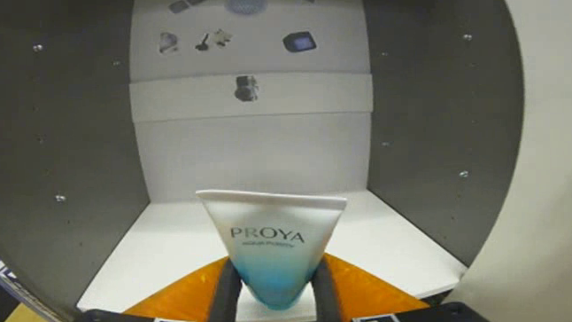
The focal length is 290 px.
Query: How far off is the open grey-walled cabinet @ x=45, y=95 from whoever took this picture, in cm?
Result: 18.6 centimetres
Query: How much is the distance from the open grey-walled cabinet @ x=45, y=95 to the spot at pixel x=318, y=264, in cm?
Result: 26.6 centimetres
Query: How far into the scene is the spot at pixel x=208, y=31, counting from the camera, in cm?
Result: 39.5 centimetres
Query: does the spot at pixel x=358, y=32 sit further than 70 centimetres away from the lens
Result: no
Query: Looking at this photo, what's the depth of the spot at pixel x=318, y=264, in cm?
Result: 13.5 centimetres
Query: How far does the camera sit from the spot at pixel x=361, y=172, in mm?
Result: 488 millimetres
